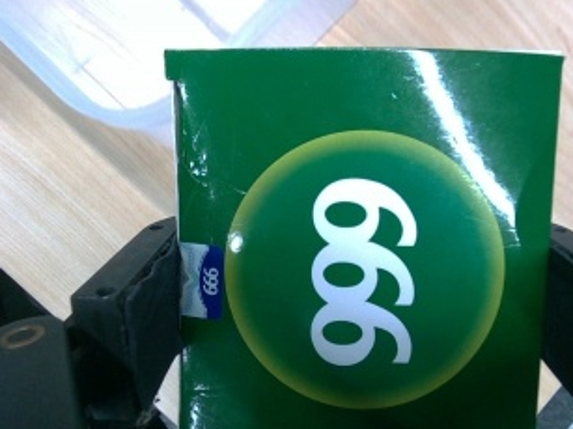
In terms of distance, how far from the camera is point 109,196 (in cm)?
25.5

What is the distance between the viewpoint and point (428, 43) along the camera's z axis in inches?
10.24

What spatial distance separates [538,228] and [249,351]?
6.2cm

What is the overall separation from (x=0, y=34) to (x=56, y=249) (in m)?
0.14

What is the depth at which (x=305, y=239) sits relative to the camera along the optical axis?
0.08 metres

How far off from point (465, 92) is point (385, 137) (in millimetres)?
17

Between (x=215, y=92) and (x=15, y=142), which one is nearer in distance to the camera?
(x=215, y=92)

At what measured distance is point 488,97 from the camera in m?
0.07

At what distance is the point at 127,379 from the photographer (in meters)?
0.07

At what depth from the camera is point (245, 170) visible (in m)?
0.08

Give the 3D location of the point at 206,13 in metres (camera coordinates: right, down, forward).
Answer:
(-0.050, -0.127, 0.258)

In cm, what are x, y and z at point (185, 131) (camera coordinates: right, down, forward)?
(-1.9, -1.6, 8.0)

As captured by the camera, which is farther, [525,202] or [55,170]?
[55,170]

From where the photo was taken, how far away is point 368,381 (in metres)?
0.08

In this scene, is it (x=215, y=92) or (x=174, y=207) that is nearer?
(x=215, y=92)

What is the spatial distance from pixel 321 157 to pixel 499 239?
0.04 m

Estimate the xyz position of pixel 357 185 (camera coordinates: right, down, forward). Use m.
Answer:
(0.014, -0.006, 0.077)

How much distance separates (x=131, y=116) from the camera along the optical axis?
257 millimetres

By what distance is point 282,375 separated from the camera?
83mm

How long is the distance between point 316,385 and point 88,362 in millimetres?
42
